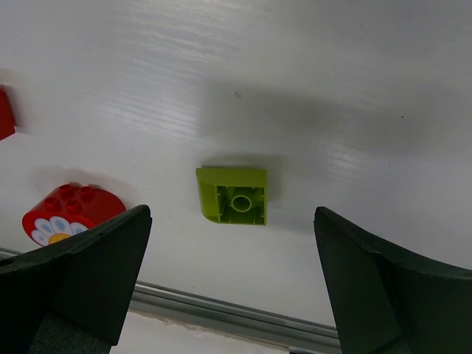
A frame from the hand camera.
Prompt: If someone wrongly assumed the upturned lime lego at pixel (234, 195) and the metal rail at pixel (221, 313) were equally far from the camera, would they underestimate or overestimate how big the upturned lime lego at pixel (234, 195) is compared with the metal rail at pixel (221, 313)?
Options: overestimate | underestimate
Response: overestimate

Prompt: If a second camera were placed far out along the first camera's view direction, facing back at it, which object would it see as closer, the metal rail at pixel (221, 313) or the upturned lime lego at pixel (234, 195)?
Options: the upturned lime lego | the metal rail
Response: the metal rail

